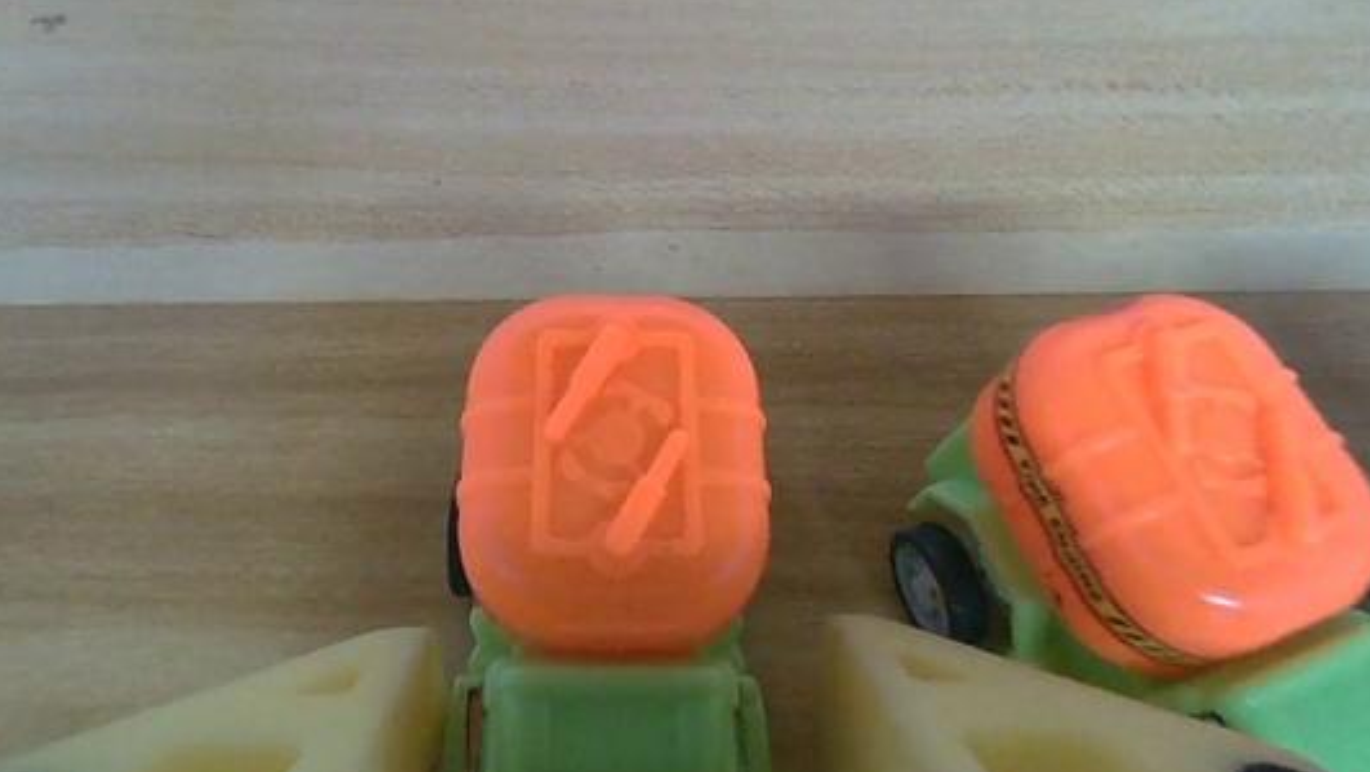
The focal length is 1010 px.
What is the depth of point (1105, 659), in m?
0.084
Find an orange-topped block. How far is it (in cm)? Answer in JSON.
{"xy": [615, 427], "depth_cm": 8.1}
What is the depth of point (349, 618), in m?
0.108
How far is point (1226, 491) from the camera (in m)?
0.078
